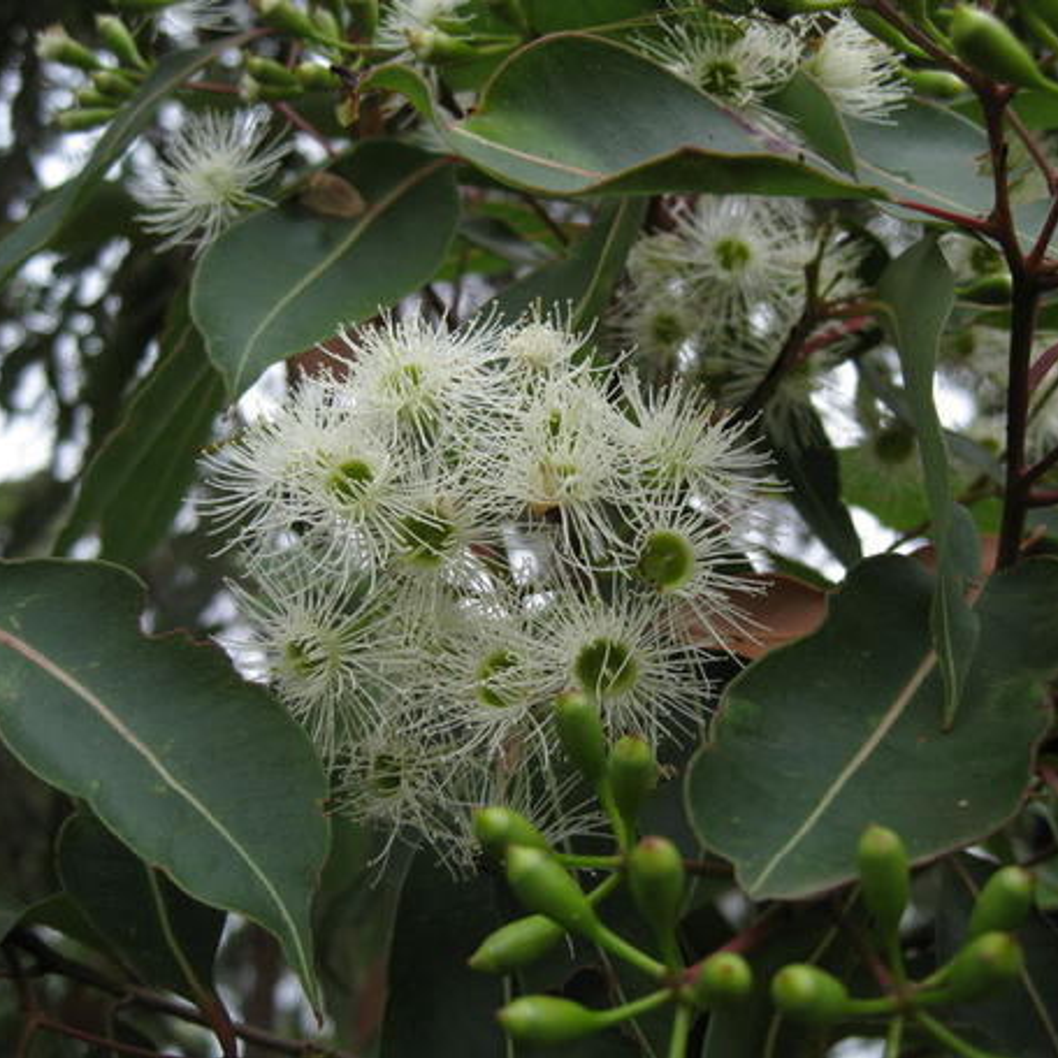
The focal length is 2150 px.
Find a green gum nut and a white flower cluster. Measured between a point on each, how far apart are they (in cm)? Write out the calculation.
Green gum nut: at (882, 878), depth ≈ 24.7 cm
White flower cluster: at (483, 562), depth ≈ 31.1 cm
Gap across the image ≈ 6.2 cm
Depth gap = 31.1 − 24.7 = 6.4 cm
Straight-line distance = √(gap across the image² + depth gap²) = √(6.2² + 6.4²) = 8.9 cm
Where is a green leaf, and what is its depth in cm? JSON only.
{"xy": [952, 525], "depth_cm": 28.9}
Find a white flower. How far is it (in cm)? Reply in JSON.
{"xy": [732, 256], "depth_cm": 36.9}
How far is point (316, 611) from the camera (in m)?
0.318
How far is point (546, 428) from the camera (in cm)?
30.6
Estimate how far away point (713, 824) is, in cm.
26.4
